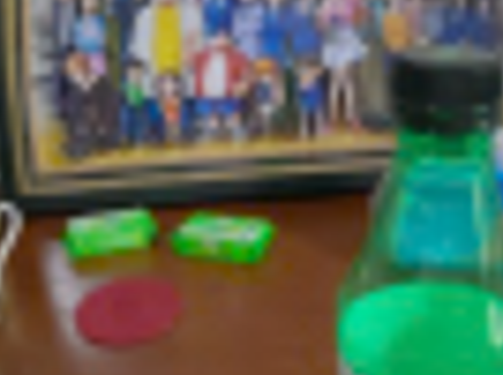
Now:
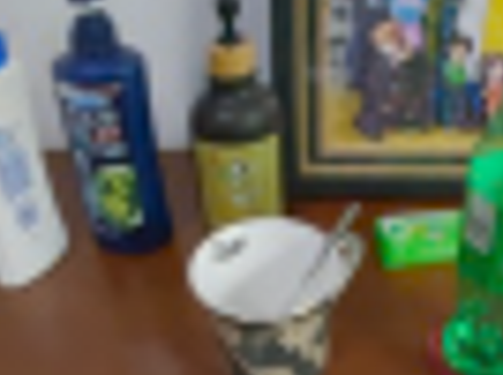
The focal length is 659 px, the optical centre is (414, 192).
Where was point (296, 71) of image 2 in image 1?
[10, 105]
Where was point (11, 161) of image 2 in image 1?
out of view
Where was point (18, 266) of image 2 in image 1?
out of view
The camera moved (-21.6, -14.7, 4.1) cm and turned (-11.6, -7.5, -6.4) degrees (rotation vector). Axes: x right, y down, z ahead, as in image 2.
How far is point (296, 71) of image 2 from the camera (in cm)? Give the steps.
Match in image 1: (10, 105)
Lens distortion: too large to triangulate
Depth ≈ 54.8 cm
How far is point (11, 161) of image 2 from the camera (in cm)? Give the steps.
Match in image 1: out of view, so can't triangulate
Depth ≈ 43.6 cm
